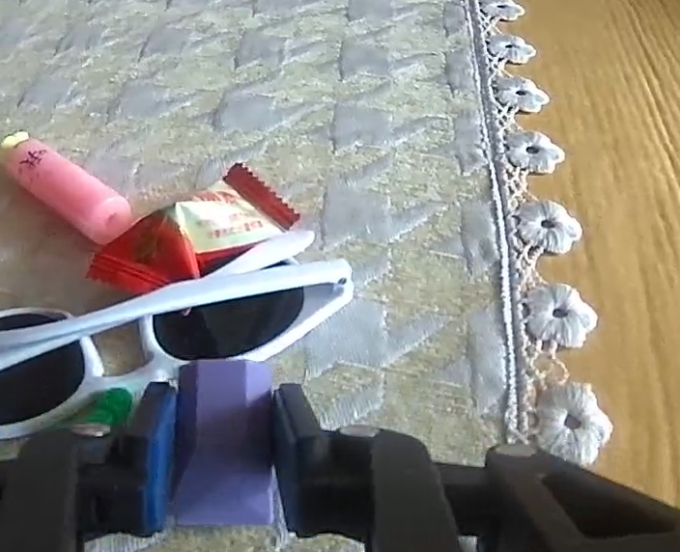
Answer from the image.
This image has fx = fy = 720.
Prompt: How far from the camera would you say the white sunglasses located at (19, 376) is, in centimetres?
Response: 17.2 cm

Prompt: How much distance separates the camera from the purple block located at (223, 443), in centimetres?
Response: 12.9 cm

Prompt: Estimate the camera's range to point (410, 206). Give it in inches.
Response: 9.0 in

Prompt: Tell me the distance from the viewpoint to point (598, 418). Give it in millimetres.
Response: 175 mm

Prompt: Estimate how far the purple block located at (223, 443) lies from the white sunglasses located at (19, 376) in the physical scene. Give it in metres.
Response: 0.074 m

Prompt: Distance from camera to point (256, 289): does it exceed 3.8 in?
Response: yes

